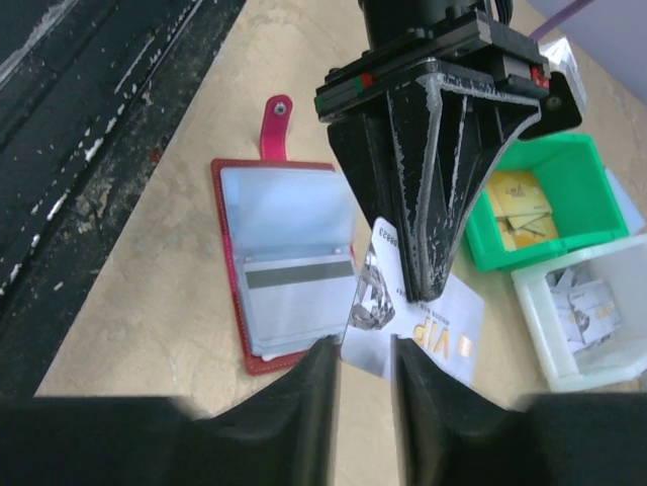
how much further is the spot at pixel 183,24 than the spot at pixel 22,98 from the cam
Use mm. Number only.

77

Give me the range from the camera to the spot at pixel 40,247. Use mm. Number only.

275

Depth reading at the spot at pixel 403,426, in mm? Number only.

114

